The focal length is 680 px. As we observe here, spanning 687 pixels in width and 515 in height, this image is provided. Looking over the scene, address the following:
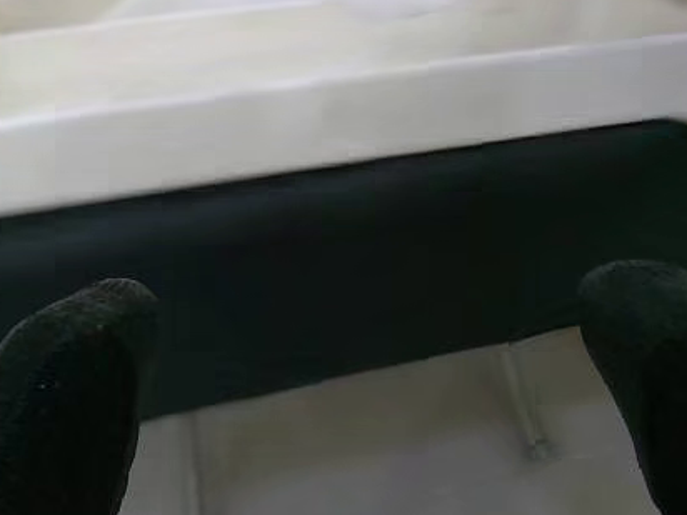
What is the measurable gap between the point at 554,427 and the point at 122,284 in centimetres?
86.5

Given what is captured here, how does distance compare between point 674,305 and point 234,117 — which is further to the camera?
point 234,117

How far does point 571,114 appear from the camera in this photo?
0.21 m

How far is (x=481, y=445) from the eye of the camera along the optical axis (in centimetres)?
86.8

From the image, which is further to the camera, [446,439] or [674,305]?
[446,439]

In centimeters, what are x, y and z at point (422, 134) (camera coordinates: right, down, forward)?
(2.4, -3.8, 20.9)

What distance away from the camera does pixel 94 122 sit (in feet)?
0.60

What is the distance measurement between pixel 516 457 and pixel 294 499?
0.910 feet

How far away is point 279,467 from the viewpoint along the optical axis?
85.1 cm

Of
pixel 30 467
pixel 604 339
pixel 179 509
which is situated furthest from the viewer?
pixel 179 509

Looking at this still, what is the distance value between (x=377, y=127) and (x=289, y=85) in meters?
0.03

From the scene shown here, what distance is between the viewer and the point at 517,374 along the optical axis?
3.003ft

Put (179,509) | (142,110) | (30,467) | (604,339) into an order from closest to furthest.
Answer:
(30,467) → (604,339) → (142,110) → (179,509)

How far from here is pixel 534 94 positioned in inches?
8.13

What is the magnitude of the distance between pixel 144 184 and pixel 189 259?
0.088 feet

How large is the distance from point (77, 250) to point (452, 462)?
0.74 m

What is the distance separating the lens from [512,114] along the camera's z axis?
21.0 centimetres

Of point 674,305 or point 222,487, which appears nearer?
point 674,305

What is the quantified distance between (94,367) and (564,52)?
0.17m

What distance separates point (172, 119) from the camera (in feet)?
0.62

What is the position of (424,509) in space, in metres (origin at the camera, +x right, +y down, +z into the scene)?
(0.097, 0.301, 0.837)

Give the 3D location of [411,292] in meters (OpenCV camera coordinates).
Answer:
(0.024, 0.012, 0.246)

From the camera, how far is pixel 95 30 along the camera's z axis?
0.21 meters
